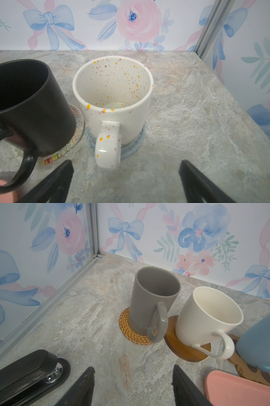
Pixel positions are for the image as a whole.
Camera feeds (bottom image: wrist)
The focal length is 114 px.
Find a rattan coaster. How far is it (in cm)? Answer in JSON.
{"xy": [129, 333], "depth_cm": 24.7}
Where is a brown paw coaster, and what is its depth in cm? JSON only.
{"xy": [245, 369], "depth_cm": 23.5}
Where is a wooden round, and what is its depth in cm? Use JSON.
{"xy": [182, 349], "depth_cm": 23.7}
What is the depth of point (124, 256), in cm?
50.2
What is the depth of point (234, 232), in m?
0.370
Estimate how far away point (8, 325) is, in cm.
25.2
